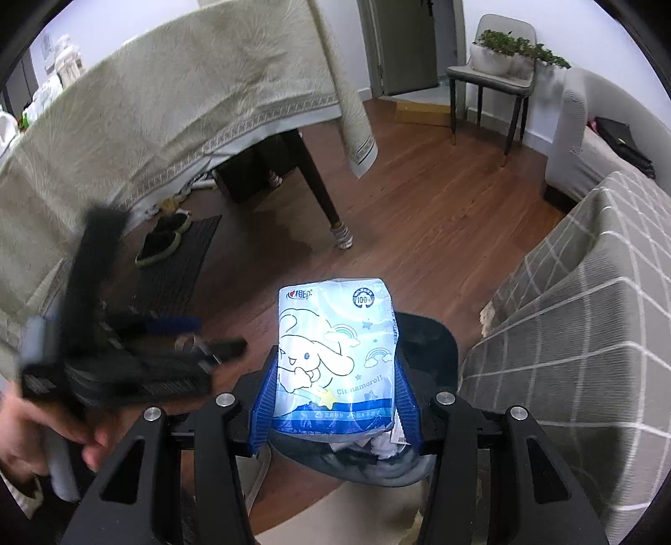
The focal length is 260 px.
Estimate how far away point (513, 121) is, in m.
0.782
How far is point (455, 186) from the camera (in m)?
0.917
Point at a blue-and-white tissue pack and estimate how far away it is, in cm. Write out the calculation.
Location: (339, 333)
Edge pixels: (278, 357), (393, 362)
Size in the image = sqrt((393 - 278)**2 + (362 - 357)**2) = 115 px
Real size ~ 5.1 cm
Depth = focal length * real size / size in the image = 260 * 5.1 / 115 = 11.5 cm
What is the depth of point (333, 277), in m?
0.756
